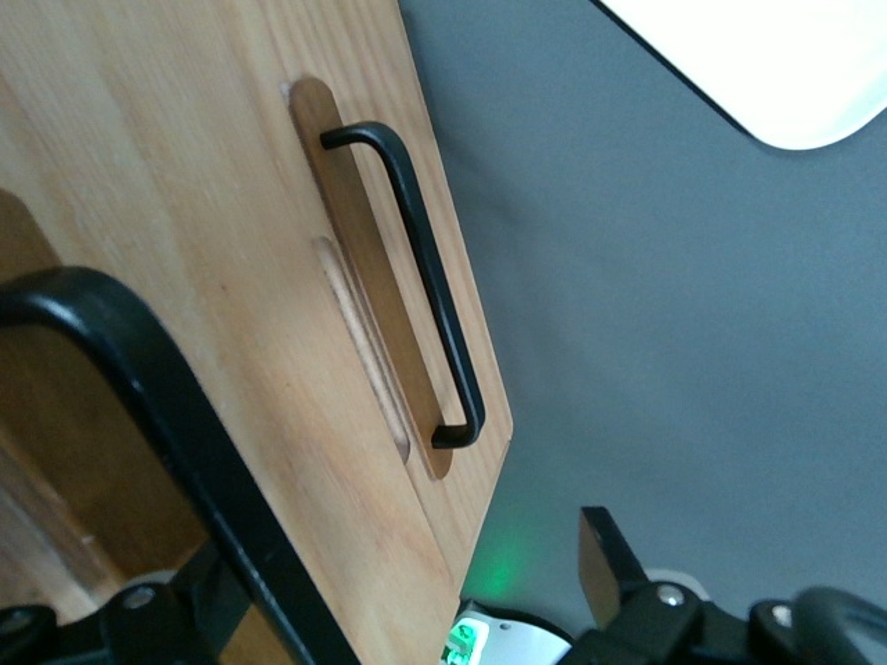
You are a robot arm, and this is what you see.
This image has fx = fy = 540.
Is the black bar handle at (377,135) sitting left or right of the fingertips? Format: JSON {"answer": "left"}
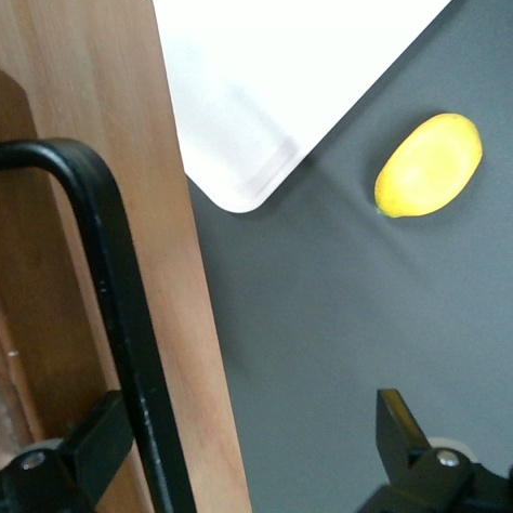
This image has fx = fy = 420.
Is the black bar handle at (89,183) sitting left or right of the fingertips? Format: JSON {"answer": "left"}
